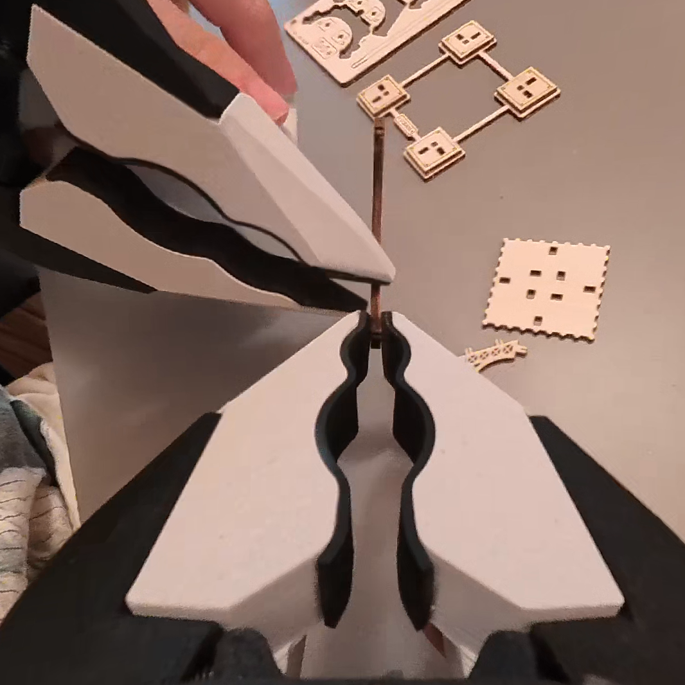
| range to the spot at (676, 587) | 0.062 m. |
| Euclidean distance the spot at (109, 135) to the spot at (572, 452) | 0.124 m. |
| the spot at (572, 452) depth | 0.084 m. |
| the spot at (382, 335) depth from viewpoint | 0.130 m. |
